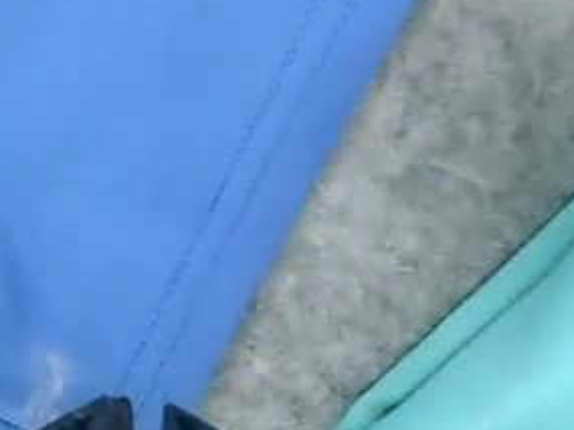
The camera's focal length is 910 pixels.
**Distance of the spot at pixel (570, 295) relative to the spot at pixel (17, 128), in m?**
0.12 m

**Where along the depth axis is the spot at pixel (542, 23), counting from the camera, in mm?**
199 mm

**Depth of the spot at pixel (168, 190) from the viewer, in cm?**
20 cm

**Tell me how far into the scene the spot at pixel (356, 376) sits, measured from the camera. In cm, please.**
22 cm

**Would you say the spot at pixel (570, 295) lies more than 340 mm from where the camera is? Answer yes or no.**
No

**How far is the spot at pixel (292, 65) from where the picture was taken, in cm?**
19 cm

